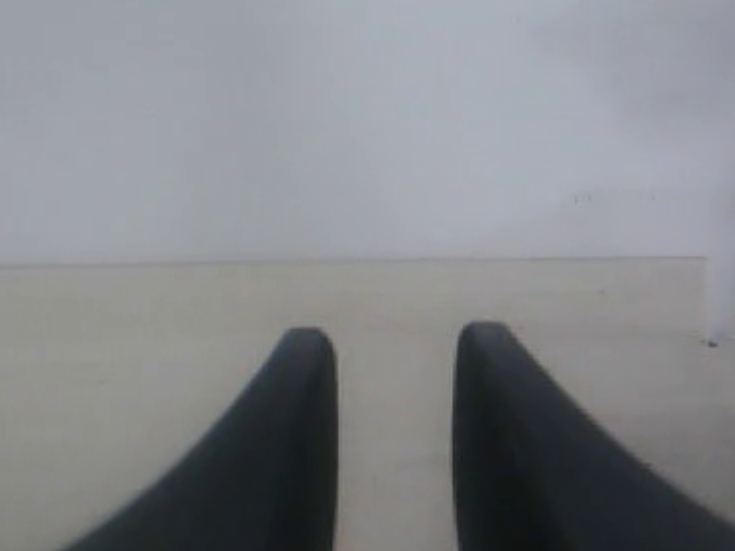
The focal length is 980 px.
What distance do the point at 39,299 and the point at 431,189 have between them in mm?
275

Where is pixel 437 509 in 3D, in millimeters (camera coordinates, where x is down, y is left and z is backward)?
(106, -32, -463)

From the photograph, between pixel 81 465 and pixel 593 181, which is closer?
pixel 81 465

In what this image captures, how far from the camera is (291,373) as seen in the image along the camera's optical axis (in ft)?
0.33

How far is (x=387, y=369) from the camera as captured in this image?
1.891 feet

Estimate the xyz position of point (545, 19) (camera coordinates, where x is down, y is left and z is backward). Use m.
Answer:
(-0.164, -0.114, -0.616)

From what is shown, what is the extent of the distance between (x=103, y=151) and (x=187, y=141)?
0.06m

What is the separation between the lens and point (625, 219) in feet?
2.24

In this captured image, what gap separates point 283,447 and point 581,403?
469 mm

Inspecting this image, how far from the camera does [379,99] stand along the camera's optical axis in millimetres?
646

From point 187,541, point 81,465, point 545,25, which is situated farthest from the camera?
point 545,25

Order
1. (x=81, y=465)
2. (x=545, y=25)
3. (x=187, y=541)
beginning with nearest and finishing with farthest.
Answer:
1. (x=187, y=541)
2. (x=81, y=465)
3. (x=545, y=25)

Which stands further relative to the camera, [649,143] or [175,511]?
[649,143]

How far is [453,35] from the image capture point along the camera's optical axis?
2.045 feet

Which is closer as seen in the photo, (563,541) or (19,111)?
(563,541)

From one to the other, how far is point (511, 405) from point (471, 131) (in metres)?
0.57

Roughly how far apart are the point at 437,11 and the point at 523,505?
0.56 metres

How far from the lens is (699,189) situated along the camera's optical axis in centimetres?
66.9

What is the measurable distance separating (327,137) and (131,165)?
0.447 feet

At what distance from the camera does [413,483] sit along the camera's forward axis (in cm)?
48.1

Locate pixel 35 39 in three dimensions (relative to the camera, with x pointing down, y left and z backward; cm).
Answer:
(-15.3, 21.5, -63.6)

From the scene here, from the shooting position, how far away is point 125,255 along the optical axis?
709 millimetres

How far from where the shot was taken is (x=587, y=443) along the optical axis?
90 millimetres
